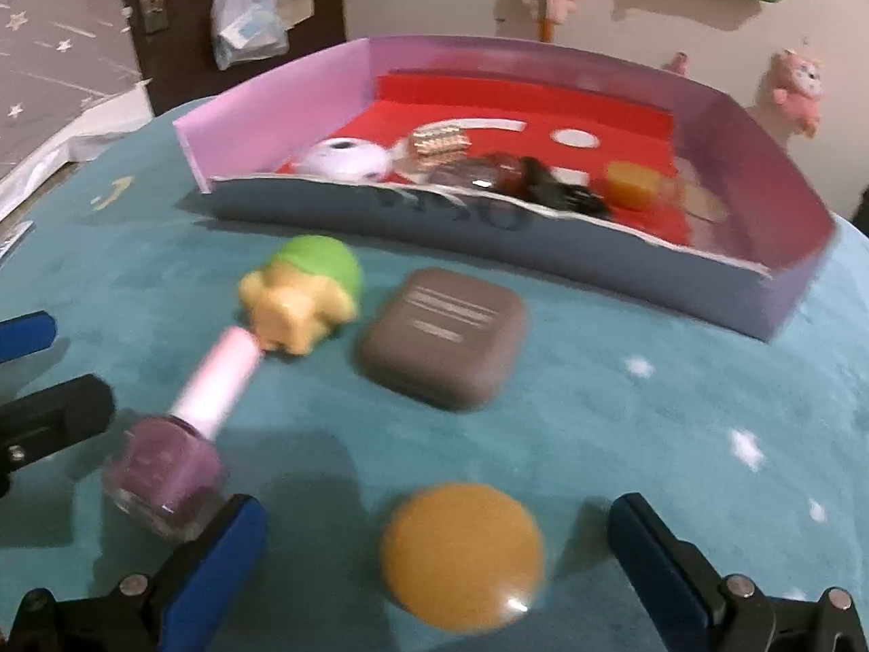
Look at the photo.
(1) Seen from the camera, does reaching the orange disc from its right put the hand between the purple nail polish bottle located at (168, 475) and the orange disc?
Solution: No.
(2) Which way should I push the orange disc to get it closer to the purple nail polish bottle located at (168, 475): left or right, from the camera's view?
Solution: Left.
